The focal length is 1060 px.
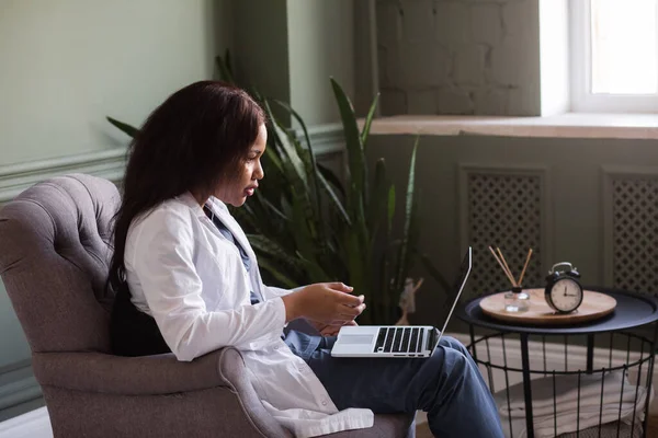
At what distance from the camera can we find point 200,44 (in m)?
3.34

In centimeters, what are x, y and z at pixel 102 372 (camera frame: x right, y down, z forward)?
(-44, 30, 205)

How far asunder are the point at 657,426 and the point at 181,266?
1.89 m

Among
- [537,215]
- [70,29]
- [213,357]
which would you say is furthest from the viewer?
[537,215]

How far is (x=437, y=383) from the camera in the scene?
2.17 metres

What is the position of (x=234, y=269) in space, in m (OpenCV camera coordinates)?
(-0.19, 0.10, 2.14)

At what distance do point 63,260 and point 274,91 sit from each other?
1497 millimetres

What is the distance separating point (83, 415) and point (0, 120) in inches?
37.4

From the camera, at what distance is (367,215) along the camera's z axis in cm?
340

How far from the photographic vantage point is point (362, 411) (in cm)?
212

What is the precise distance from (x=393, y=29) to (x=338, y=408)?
1.94m

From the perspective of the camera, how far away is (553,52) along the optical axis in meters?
3.57

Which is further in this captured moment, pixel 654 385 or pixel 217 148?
pixel 654 385

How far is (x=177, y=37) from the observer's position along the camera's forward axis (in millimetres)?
3240

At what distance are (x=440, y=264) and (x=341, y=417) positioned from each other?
1.65 m

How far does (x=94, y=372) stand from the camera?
2053 millimetres

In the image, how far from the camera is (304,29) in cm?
349

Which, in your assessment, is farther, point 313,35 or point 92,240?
point 313,35

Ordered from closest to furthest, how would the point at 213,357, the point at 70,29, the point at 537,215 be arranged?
the point at 213,357, the point at 70,29, the point at 537,215

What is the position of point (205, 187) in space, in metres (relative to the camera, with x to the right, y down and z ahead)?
(-0.24, -0.06, 2.11)

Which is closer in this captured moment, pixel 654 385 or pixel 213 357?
pixel 213 357

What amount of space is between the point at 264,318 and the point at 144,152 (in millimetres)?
404

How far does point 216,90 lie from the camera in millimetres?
2088
